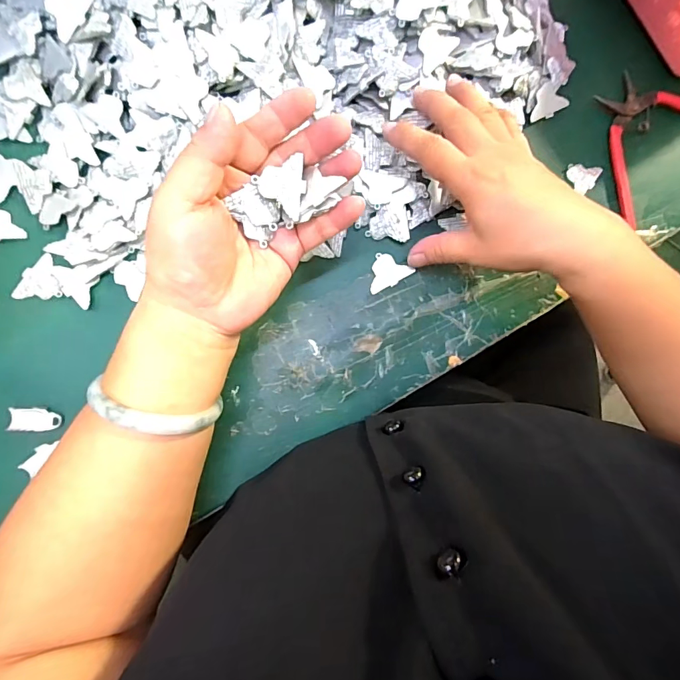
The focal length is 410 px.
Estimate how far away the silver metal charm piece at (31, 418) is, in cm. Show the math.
Opposite edges: (9, 418), (62, 421)
True size ~ 3.5 cm
Size in pixels = sqrt((62 - 9)**2 + (421 - 418)**2) = 53 px
Depth = focal length * true size / size in pixels = 410 * 3.5 / 53 = 27.1 cm
